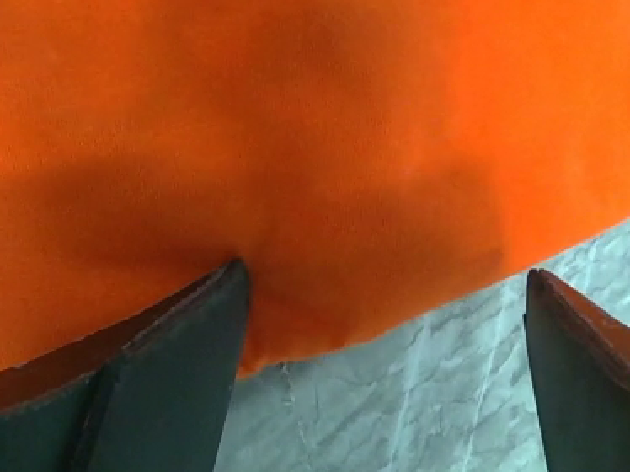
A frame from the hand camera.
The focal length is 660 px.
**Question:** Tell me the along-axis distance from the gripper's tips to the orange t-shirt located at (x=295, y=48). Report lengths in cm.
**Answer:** 3

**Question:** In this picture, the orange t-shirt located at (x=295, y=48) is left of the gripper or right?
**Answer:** left

